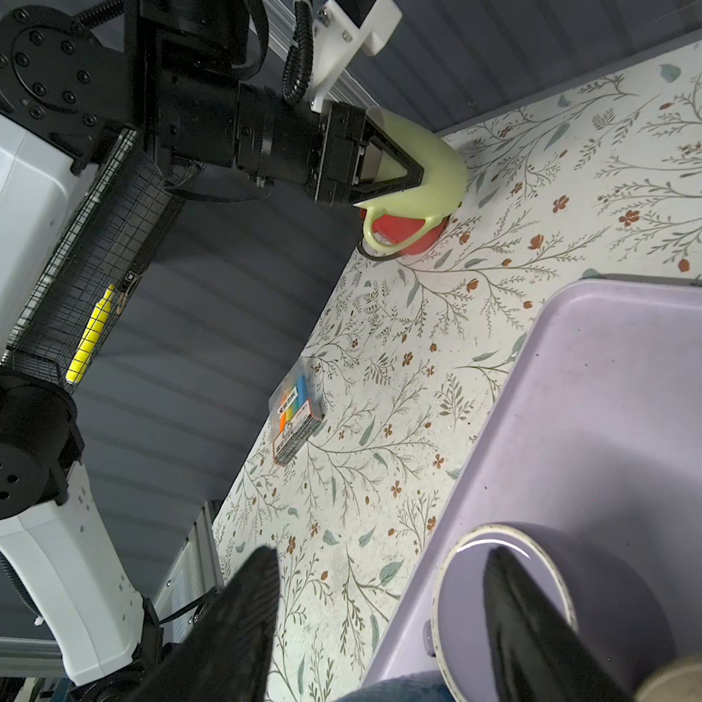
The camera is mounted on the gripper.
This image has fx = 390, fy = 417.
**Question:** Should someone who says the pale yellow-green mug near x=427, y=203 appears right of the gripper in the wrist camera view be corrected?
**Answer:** no

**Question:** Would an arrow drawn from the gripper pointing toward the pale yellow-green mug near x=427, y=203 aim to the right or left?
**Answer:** right

